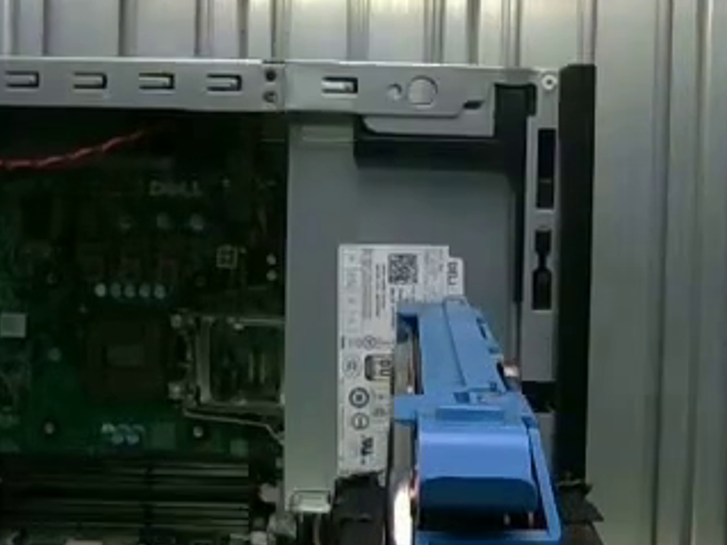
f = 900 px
How far apart are the spot at (x=668, y=74) and the disk @ (x=463, y=507) in real space, point to point in millimetres?
Answer:
approximately 373 mm
How far apart are the spot at (x=119, y=543) and the spot at (x=379, y=516) in real space, point to point in millimetres?
Answer:
approximately 355 mm
How far apart are the spot at (x=324, y=256) and the spot at (x=265, y=94) in real space, point to point in millimetres?
Answer:
approximately 58 mm
How far apart are the spot at (x=169, y=199) and the spot at (x=609, y=163) in real space, point to point in millimetres?
Answer:
approximately 223 mm
